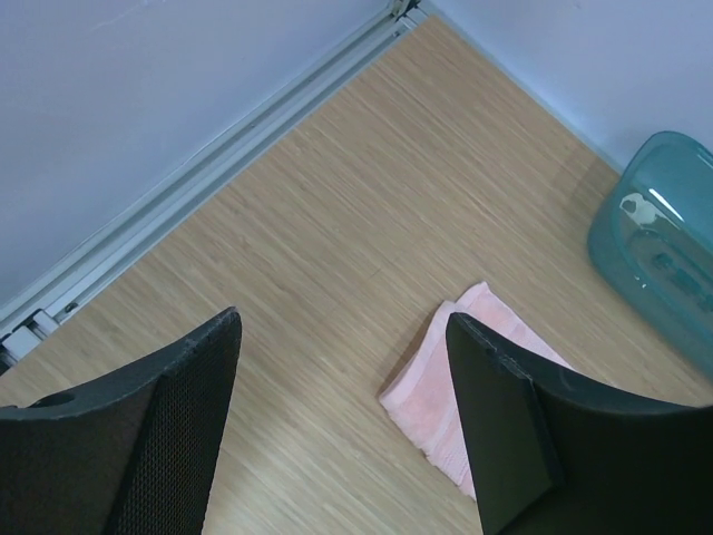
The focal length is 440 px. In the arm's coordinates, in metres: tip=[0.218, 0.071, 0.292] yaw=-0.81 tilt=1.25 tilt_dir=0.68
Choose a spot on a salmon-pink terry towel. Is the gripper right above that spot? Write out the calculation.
Salmon-pink terry towel: pixel (419, 400)
Where the gripper would land: (273, 394)
Gap right in the picture ≈ 0.142 m
Gap up in the picture ≈ -0.004 m
Picture right, in the arm's axes = (cos(yaw), sin(yaw)) = (cos(-0.81), sin(-0.81)) = (0.689, -0.724)
Picture up, in the arm's axes = (-sin(yaw), cos(yaw)) = (0.724, 0.689)
Move = gap right · picture right + gap up · picture up = 0.142 · (0.689, -0.724) + (-0.004) · (0.724, 0.689) = (0.095, -0.106) m
Target = tip + move = (0.218, 0.071) + (0.095, -0.106) = (0.313, -0.035) m
Distance to move = √(0.095² + (-0.106)²) = 0.142 m
Lined up (within 0.02 m)? 0.142 ≥ 0.02, so no
